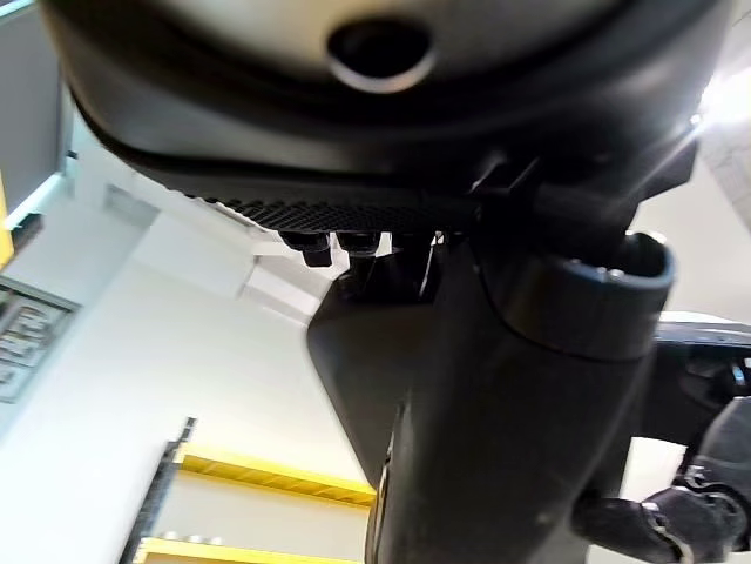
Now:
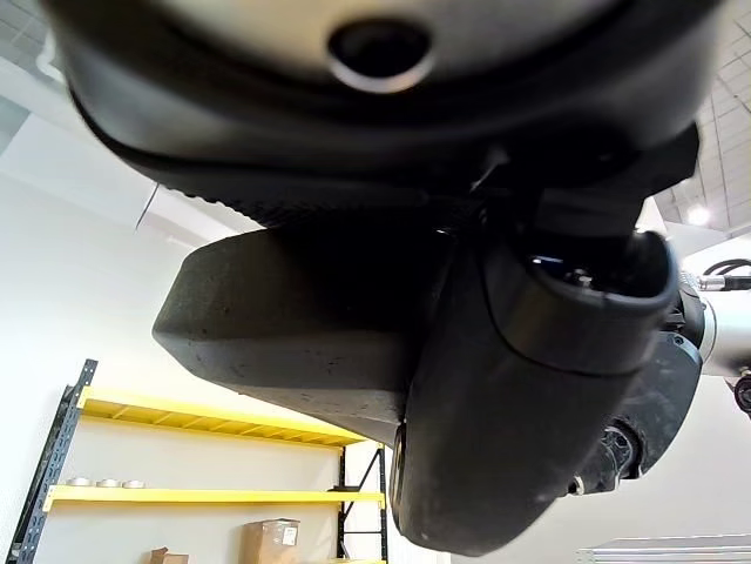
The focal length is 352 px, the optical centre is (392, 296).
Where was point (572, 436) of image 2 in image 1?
on the gripper
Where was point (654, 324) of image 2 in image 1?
on the gripper
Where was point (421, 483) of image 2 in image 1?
on the gripper
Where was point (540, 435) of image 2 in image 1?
on the gripper
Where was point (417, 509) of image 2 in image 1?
on the gripper
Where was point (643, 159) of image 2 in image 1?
on the gripper
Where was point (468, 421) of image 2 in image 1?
on the gripper
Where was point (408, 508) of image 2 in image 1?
on the gripper
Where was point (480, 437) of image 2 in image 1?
on the gripper
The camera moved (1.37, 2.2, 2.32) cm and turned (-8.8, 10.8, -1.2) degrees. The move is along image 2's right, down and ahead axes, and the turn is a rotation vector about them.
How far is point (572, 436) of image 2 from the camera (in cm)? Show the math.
Same point in image 1: it moves with the camera, so can't triangulate
Estimated depth ≈ 6.5 cm
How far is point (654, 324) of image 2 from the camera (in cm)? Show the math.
Same point in image 1: it moves with the camera, so can't triangulate
Estimated depth ≈ 5.3 cm
